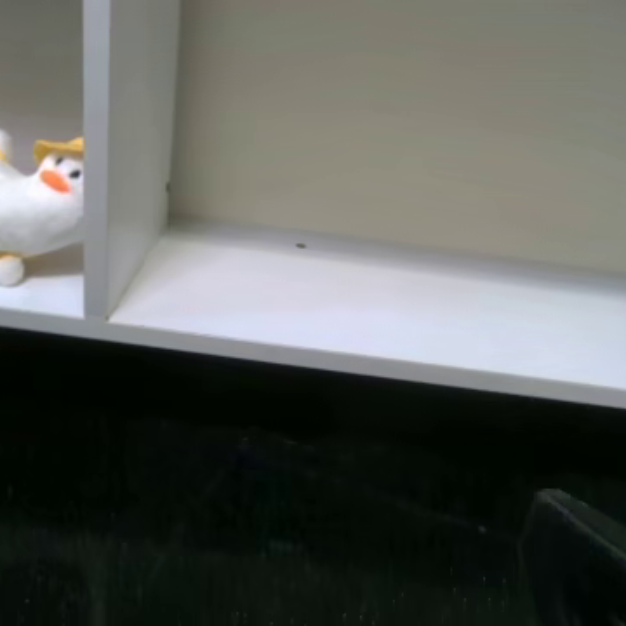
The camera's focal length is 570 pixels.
### left/right distance from the fingertips to the white divider near (122,35)
Round it.
Left by 8 cm.

### Give the depth of the white divider near (122,35) relative to the camera. Round it.
Approx. 28 cm.

